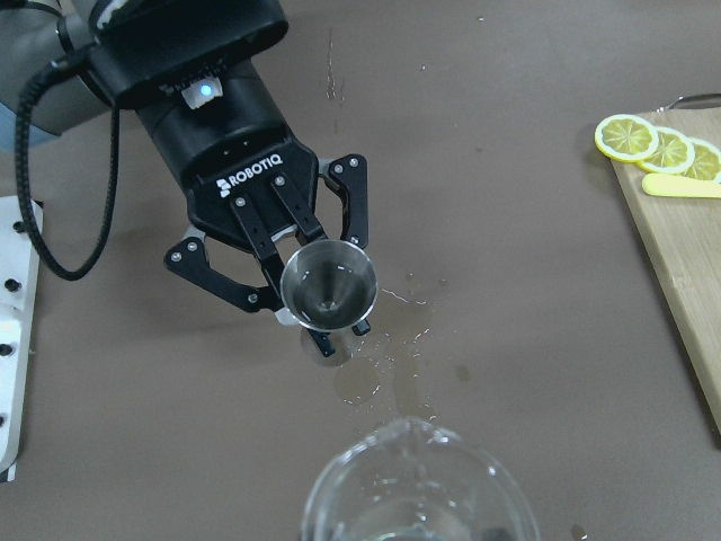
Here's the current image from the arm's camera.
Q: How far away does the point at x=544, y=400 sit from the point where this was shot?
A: 437 mm
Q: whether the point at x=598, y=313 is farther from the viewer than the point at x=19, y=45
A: yes
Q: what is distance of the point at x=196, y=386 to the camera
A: 447 mm
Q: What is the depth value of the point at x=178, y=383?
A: 448 mm
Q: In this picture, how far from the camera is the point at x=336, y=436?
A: 428 mm
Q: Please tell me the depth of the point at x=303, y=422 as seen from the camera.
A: 433 mm
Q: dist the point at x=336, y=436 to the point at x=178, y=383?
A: 144 mm
